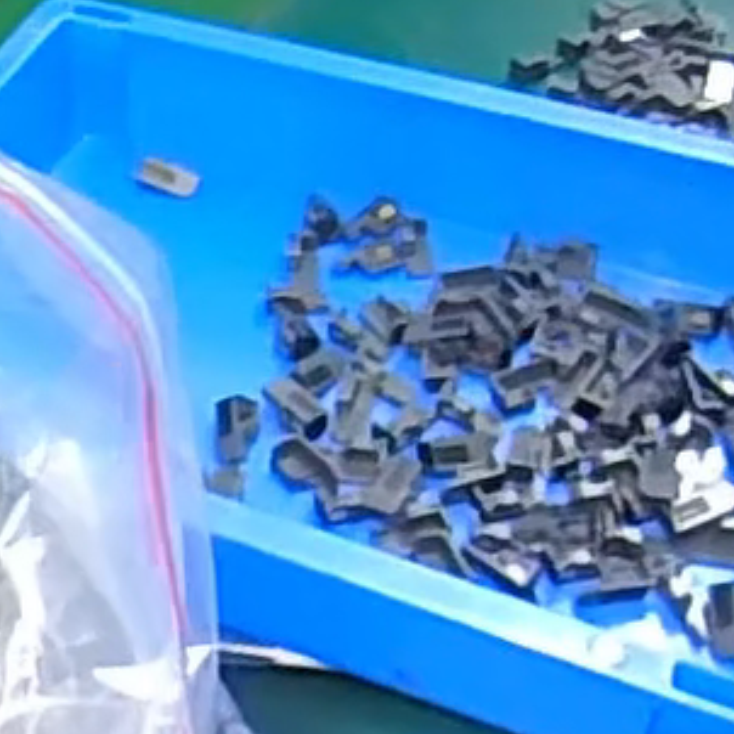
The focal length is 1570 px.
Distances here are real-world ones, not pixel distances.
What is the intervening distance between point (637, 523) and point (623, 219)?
0.425ft

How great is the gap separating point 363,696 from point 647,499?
0.332 ft

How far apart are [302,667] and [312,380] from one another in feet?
0.319

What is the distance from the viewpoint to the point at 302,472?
47.6 cm

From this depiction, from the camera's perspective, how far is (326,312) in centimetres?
52.8

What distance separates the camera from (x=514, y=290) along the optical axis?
53.4 cm

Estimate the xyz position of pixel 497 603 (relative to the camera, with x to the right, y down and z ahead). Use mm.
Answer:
(31, 57, 389)

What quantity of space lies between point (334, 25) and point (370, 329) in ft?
0.697

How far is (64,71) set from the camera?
1.881 ft

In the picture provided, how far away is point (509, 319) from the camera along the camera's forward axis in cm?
52.4

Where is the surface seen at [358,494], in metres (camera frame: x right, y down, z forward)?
(-0.003, 0.037, 0.471)

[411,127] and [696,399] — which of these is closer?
[696,399]

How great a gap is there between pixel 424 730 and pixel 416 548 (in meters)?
0.050

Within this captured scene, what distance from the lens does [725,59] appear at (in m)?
0.648

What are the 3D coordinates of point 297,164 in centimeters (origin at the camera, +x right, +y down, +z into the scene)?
(-2.6, -7.6, 58.7)

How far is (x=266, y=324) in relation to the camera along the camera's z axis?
0.532m

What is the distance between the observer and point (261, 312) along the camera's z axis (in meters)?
0.535

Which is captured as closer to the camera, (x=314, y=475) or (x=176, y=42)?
(x=314, y=475)

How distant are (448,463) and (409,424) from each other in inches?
0.89

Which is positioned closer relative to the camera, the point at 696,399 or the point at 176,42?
the point at 696,399

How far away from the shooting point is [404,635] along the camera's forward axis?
43.8cm
